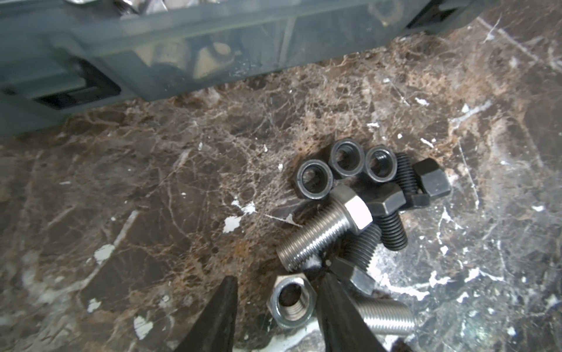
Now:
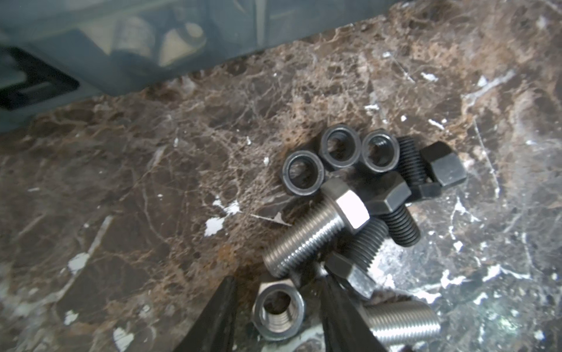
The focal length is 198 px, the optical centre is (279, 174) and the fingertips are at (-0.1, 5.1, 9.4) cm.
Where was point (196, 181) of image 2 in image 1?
[217, 182]
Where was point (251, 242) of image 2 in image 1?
[265, 239]
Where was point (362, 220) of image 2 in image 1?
[366, 223]
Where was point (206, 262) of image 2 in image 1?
[223, 257]
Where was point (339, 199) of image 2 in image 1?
[347, 203]
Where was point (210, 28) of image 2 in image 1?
[238, 48]
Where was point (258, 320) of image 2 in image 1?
[274, 310]
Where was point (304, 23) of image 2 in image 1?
[318, 49]
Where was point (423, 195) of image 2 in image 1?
[415, 204]
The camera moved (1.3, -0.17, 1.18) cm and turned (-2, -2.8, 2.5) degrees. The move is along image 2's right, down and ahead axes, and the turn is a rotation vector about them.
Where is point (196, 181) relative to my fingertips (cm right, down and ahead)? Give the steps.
Match in image 1: (217, 182)
Lens distortion: small
Corrected for the turn = (217, 182) rotated by (2, 2.8, -2.5) degrees = (228, 177)
Parallax in x = 228 − 196 = 32 px
Pixels from centre = 228 − 279 = -51 px
Depth = (focal length × move right − pixels from centre × move ahead) / parallax = (198 × 1.3 − (-51) × 1.18) / 32 = (257.4 − (-60.18)) / 32 = 317.58 / 32 = 9.9 cm
Right of the camera = (x − centre x) × depth / focal length = (196 − 279) × 9.9 / 198 = -4.2 cm
Down from the camera = (y − centre y) × depth / focal length = (181 − 174) × 9.9 / 198 = 0.3 cm
From the fingertips = (right, down, depth) − fingertips = (-4.2, 0.3, 9.9) − (-0.1, 5.1, 9.4) = (-4.1, -4.8, 0.5) cm
Between the fingers? no
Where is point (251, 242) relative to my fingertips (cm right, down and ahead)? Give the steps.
Match in image 1: (265, 239)
Lens distortion: small
Corrected for the turn = (265, 239) rotated by (2, 2.8, -2.5) degrees = (277, 232)
Parallax in x = 277 − 251 = 26 px
Pixels from centre = 277 − 279 = -2 px
Depth = (focal length × move right − pixels from centre × move ahead) / parallax = (198 × 1.3 − (-2) × 1.18) / 26 = (257.4 − (-2.36)) / 26 = 259.76 / 26 = 10.0 cm
Right of the camera ≈ -1.4 cm
Down from the camera ≈ 3.2 cm
From the fingertips = (right, down, depth) − fingertips = (-1.4, 3.2, 10.0) − (-0.1, 5.1, 9.4) = (-1.3, -1.9, 0.6) cm
Between the fingers? maybe
